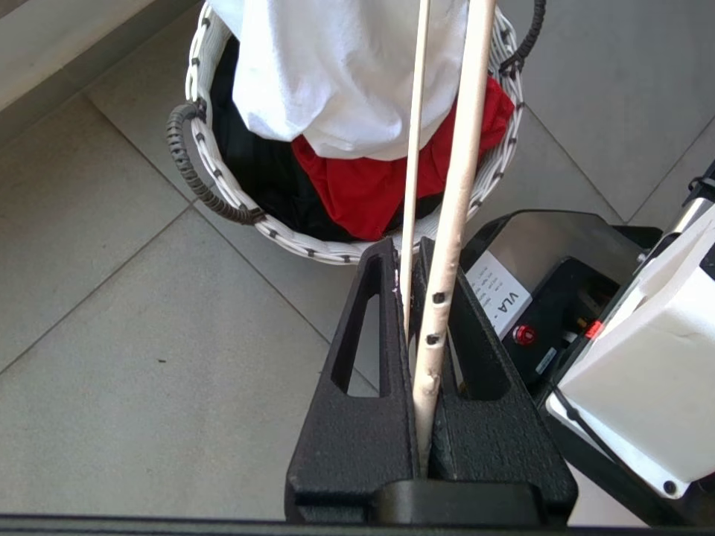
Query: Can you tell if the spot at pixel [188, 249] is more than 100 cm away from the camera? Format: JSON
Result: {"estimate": false}
